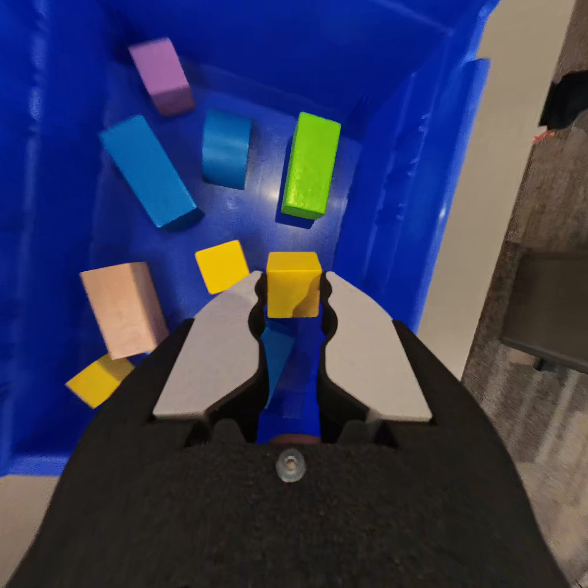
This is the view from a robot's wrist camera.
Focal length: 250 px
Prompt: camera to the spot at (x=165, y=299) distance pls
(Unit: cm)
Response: Roughly 19.3 centimetres.

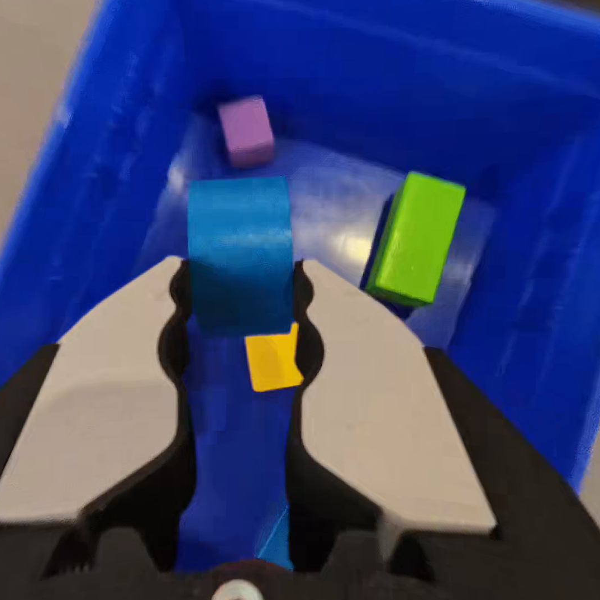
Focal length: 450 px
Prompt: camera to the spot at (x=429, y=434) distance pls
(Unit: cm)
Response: Roughly 7.8 centimetres.

